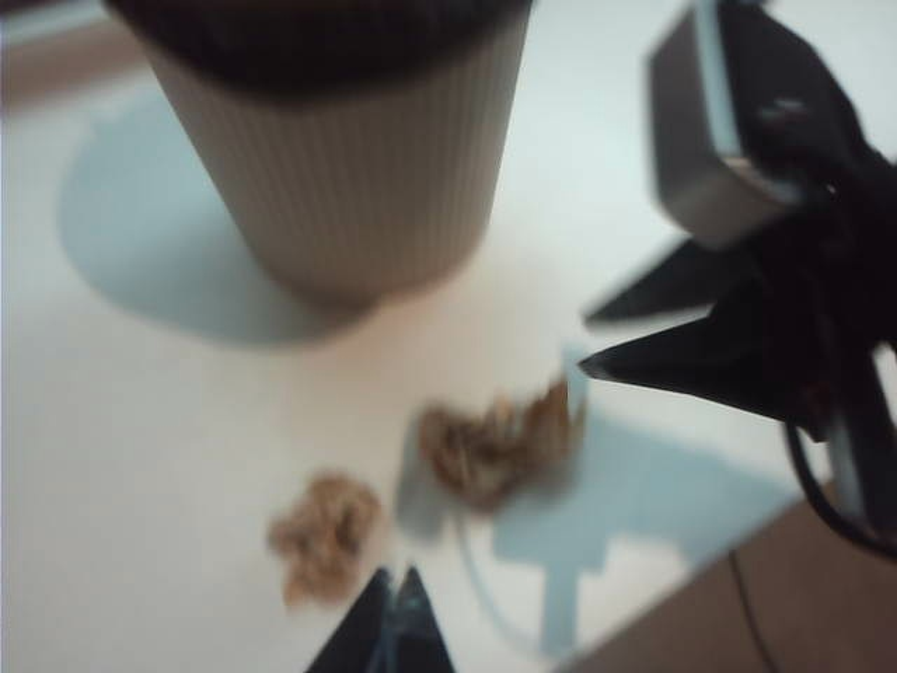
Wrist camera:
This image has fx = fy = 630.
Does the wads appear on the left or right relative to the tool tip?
left
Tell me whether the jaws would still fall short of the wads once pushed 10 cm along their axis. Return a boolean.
true
